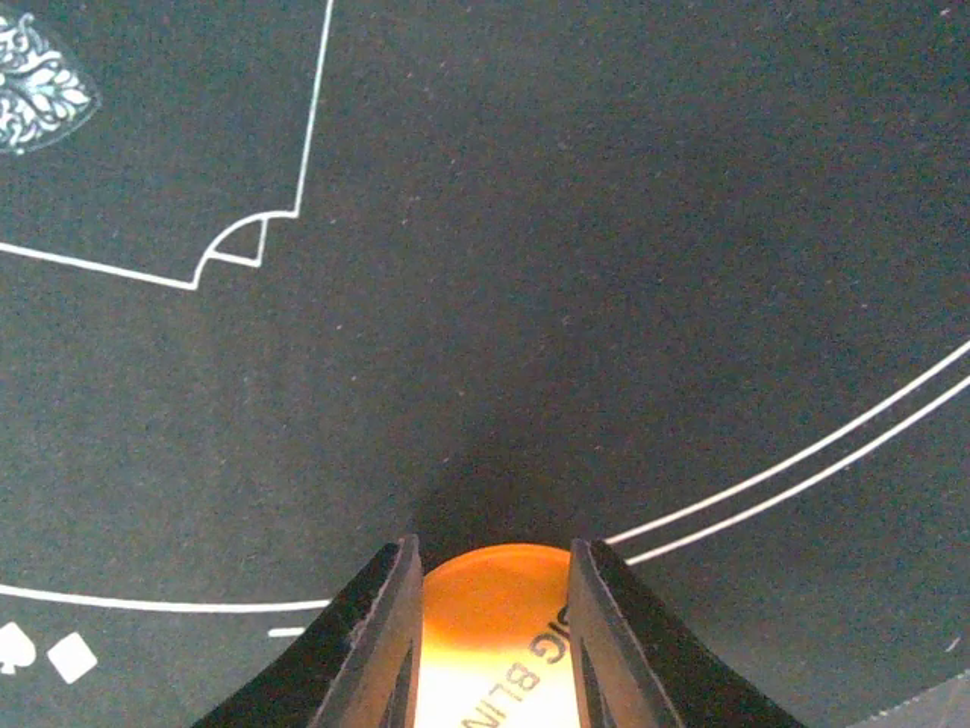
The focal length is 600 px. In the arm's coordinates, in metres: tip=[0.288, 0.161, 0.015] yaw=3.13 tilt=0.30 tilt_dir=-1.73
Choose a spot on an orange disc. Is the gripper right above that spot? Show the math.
Orange disc: at (496, 666)
Going straight down, the gripper lands at: (495, 566)
Error right in the picture ≈ 0.000 m
Error up in the picture ≈ -0.018 m
Picture right, in the arm's axes = (cos(yaw), sin(yaw)) = (cos(3.13), sin(3.13)) = (-1.000, 0.012)
Picture up, in the arm's axes = (-sin(yaw), cos(yaw)) = (-0.012, -1.000)
Move = error right × picture right + error up × picture up = 0.000 × (-1.000, 0.012) + (-0.018) × (-0.012, -1.000) = (0.000, 0.018) m
Goal = tip + move = (0.288, 0.161) + (0.000, 0.018) = (0.288, 0.179) m
Length of the move = √(0.000² + 0.018²) = 0.018 m
Lined up (within 0.02 m)? 0.018 < 0.02, so yes
